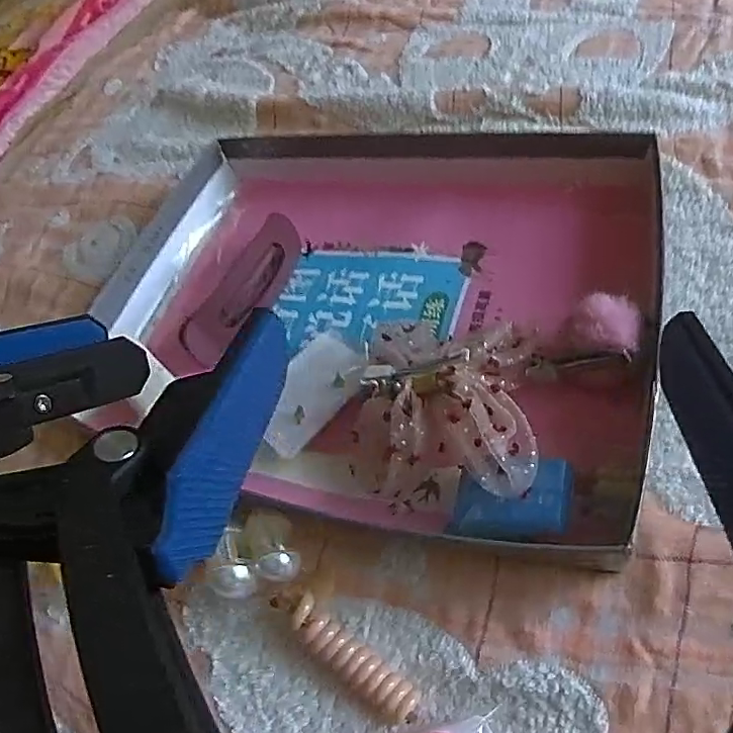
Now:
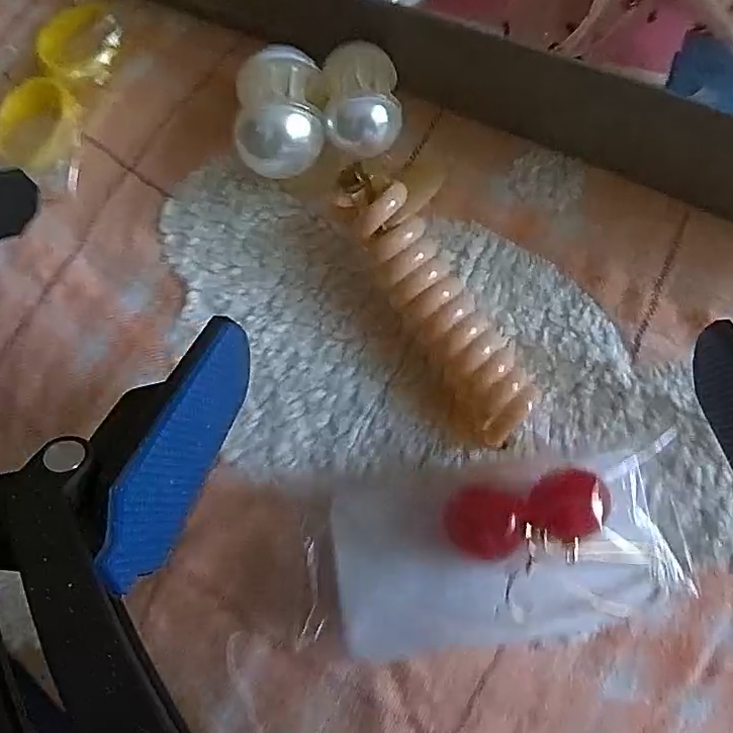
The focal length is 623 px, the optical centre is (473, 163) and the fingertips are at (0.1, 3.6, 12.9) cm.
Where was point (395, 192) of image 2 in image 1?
[307, 600]
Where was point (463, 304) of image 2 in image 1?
[365, 653]
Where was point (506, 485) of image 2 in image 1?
out of view
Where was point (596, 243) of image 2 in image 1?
[442, 596]
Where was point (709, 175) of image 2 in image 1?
[495, 553]
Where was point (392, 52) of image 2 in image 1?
[285, 513]
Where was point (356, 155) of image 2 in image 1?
[279, 583]
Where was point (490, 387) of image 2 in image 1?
[390, 698]
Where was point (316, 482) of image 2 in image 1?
out of view
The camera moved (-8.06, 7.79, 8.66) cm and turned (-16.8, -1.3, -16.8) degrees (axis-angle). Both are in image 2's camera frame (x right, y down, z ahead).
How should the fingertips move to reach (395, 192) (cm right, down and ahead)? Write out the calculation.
In image 1: (307, 600)
Lens distortion: too large to triangulate
Depth by eye ~ 14.6 cm
Right of the camera = (x - centre x) * depth / focal length = (395 - 473) * 14.6 / 623 = -1.8 cm
Down from the camera = (y - centre y) * depth / focal length = (192 - 163) * 14.6 / 623 = 0.7 cm
From the fingertips = (right, down, depth) - fingertips = (-1.8, 0.7, 14.6) - (0.1, 3.6, 12.9) = (-1.9, -2.9, 1.7) cm
Between the fingers? no
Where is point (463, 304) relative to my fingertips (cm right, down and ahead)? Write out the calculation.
In image 1: (365, 653)
Lens distortion: too large to triangulate
Depth by eye ~ 13.9 cm
Right of the camera = (x - centre x) * depth / focal length = (463 - 473) * 13.9 / 623 = -0.2 cm
Down from the camera = (y - centre y) * depth / focal length = (304 - 163) * 13.9 / 623 = 3.1 cm
From the fingertips = (right, down, depth) - fingertips = (-0.2, 3.1, 13.9) - (0.1, 3.6, 12.9) = (-0.3, -0.5, 1.0) cm
Between the fingers? maybe
